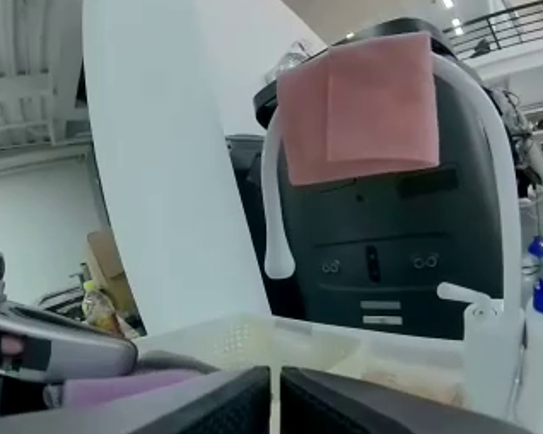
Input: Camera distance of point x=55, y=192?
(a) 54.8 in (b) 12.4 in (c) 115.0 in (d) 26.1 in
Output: c
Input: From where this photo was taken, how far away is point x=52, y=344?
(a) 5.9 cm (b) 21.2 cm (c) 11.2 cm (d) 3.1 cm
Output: c
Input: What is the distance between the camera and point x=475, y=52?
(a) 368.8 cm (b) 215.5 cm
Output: a
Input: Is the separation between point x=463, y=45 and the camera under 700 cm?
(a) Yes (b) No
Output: a
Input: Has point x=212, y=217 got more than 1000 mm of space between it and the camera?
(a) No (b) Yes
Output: a
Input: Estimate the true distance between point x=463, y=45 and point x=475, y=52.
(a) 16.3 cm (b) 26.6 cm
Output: b
